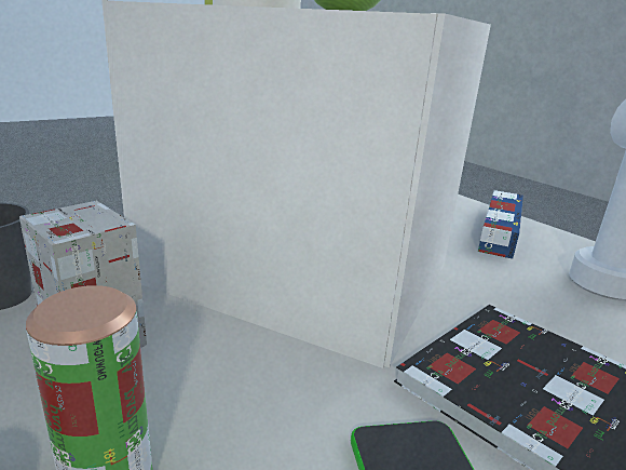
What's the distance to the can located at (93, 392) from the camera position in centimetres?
23.9 centimeters.
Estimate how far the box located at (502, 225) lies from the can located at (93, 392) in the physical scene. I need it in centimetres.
57.7 centimeters.
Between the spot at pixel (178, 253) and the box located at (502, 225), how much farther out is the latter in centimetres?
17.9 centimeters.
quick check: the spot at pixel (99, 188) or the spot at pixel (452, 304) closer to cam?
The spot at pixel (452, 304).
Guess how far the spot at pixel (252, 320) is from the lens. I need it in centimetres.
47.8 centimeters.
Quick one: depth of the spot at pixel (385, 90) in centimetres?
34.6 centimeters.
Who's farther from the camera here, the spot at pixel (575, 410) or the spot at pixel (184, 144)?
The spot at pixel (184, 144).
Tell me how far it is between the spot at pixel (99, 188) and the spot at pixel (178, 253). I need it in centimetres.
242.5 centimeters.
